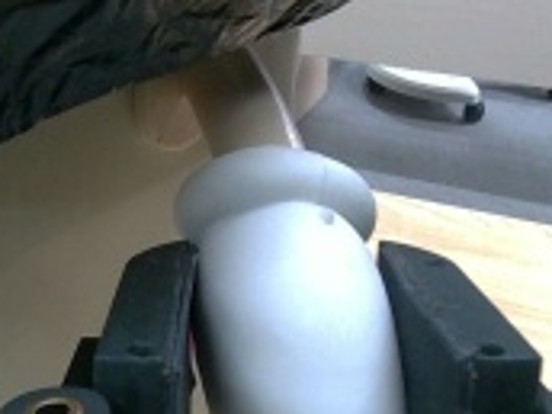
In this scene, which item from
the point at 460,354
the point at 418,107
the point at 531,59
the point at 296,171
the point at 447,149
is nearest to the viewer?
the point at 460,354

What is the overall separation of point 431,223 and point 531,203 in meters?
1.284

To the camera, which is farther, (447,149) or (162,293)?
(447,149)

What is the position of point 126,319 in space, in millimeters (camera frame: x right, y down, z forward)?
(-17, 13, 80)

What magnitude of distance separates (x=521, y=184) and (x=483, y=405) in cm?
174.4

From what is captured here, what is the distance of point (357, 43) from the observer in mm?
1530

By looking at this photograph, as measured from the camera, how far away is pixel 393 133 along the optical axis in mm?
1955

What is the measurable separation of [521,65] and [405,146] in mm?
497

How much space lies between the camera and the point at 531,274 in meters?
0.410

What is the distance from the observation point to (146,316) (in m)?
0.081

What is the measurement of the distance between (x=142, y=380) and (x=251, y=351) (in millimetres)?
19

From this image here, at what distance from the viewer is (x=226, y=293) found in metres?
0.092

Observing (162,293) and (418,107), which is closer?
(162,293)

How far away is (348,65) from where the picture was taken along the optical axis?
2.365 m

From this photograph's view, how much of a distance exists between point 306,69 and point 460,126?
0.453 meters

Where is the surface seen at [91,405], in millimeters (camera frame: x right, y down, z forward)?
(-18, 20, 67)

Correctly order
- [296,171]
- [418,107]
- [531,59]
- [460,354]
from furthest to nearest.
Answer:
[418,107] → [531,59] → [296,171] → [460,354]

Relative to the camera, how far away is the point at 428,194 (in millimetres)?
1668

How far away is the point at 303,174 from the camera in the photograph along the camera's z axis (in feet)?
0.340

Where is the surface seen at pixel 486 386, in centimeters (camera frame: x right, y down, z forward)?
(2.1, 1.8, 7.2)

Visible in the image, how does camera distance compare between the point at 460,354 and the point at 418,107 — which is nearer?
the point at 460,354

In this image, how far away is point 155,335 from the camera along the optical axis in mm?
76
